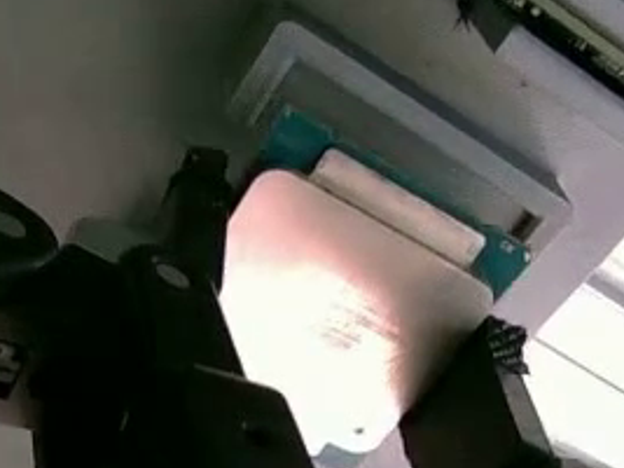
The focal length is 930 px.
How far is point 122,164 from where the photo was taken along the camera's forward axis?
0.538 feet

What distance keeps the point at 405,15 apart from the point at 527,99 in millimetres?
25

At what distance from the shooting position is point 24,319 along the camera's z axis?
10.0cm

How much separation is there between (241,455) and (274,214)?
58mm

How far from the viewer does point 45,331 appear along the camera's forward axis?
102mm

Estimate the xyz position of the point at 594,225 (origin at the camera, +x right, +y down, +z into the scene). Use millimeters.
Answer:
(50, -1, 170)

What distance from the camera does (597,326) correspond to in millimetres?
189

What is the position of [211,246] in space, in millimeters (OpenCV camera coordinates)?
(-13, 2, 123)

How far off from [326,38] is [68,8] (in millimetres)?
42

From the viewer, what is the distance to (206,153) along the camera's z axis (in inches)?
5.85

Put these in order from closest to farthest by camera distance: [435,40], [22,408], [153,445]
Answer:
[153,445] → [22,408] → [435,40]

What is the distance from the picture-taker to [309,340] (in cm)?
14.3

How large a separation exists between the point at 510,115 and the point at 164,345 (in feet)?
0.288

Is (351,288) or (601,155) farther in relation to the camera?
(601,155)

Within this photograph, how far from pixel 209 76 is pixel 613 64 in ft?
0.209

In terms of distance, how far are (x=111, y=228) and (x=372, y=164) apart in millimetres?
39

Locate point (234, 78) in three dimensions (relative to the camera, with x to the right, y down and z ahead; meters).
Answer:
(-0.013, -0.025, 0.158)

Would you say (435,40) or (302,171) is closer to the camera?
(302,171)

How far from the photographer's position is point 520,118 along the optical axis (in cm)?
16.1

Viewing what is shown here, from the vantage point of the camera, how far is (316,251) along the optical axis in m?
0.137

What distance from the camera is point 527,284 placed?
0.175 meters

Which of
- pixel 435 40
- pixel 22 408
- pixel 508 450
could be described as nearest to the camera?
pixel 22 408

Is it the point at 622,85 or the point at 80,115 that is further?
the point at 80,115
